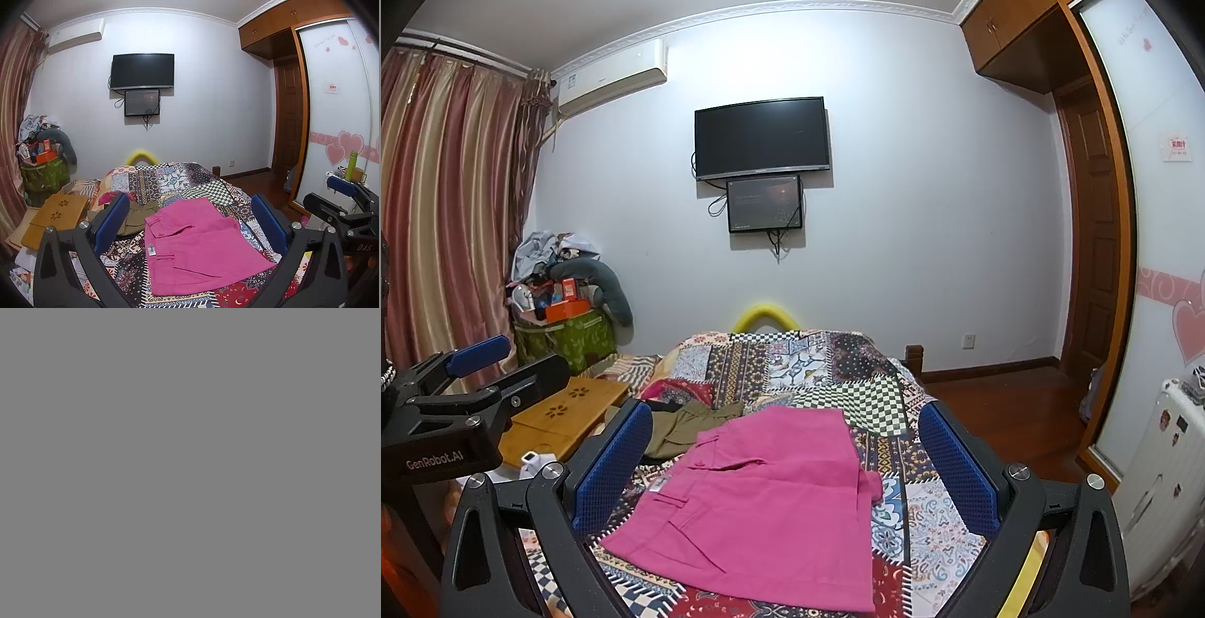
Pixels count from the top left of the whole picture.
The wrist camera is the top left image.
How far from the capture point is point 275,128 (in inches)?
84.73

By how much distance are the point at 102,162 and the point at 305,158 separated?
7.362ft

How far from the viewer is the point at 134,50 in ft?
4.37

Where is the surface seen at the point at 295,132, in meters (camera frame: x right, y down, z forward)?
(1.578, -0.307, 1.752)

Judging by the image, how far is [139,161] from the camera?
1656 mm

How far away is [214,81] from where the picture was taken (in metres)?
1.74

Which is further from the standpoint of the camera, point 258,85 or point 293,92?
point 258,85

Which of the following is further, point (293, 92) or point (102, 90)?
point (293, 92)

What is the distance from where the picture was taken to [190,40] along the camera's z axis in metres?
1.50

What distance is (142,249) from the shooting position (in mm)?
385

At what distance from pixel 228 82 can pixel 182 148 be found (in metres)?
1.11

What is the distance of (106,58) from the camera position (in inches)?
49.17

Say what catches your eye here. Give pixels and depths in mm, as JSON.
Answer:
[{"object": "patchwork bed", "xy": [180, 180], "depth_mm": 876}]

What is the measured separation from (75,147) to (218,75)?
6.695ft

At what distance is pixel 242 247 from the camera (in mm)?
352

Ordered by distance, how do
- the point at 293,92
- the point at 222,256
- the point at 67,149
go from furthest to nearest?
the point at 293,92, the point at 67,149, the point at 222,256

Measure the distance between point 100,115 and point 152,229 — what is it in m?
1.48

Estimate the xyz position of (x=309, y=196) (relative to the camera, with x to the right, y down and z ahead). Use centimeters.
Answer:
(11.9, 4.4, 10.4)
